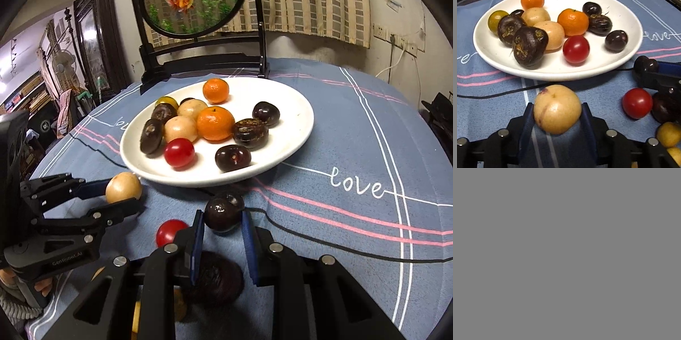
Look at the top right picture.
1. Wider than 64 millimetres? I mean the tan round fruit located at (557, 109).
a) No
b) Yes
a) No
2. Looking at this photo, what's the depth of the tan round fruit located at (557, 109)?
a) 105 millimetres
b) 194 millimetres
a) 105 millimetres
